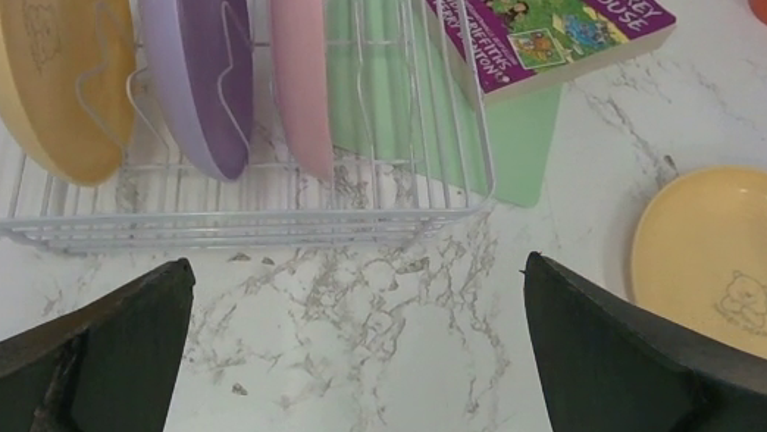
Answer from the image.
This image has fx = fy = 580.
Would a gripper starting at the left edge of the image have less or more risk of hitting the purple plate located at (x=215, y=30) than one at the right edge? more
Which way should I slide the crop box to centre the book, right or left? right
